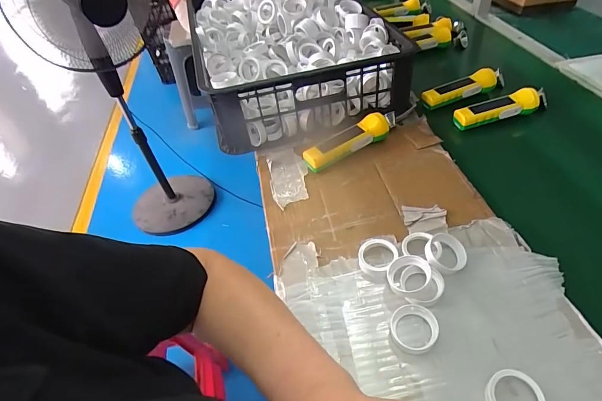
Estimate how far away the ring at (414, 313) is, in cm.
40.4
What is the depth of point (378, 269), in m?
0.470
